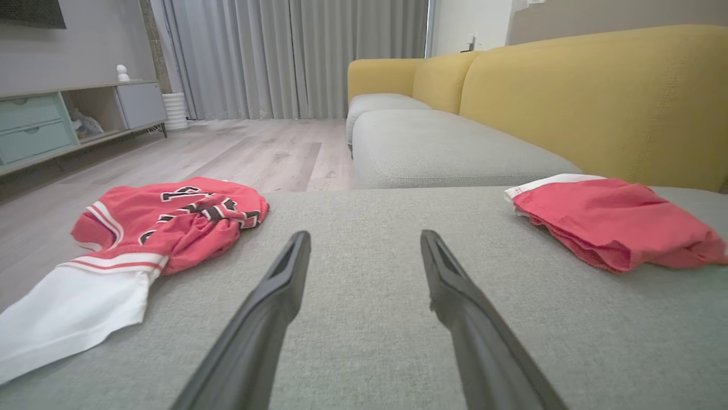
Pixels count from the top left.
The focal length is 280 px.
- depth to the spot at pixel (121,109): 204.0 centimeters.
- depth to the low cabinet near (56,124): 153.2 centimeters.
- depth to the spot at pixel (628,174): 65.0 centimeters.
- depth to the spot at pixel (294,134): 274.3 centimeters.
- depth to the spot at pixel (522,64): 103.5 centimeters.
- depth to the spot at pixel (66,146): 160.0 centimeters.
